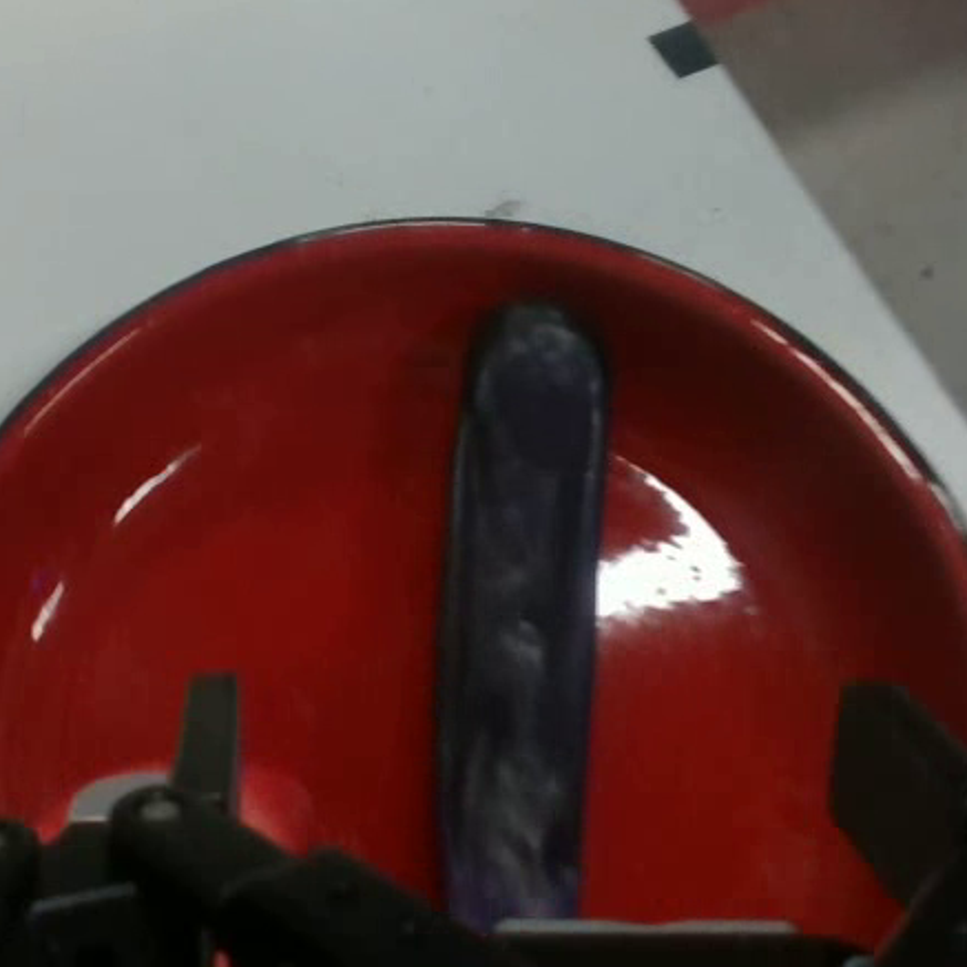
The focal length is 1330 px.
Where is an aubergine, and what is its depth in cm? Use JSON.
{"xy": [516, 605], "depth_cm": 30.0}
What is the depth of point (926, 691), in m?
0.290
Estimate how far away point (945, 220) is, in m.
1.035
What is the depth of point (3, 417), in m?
0.384
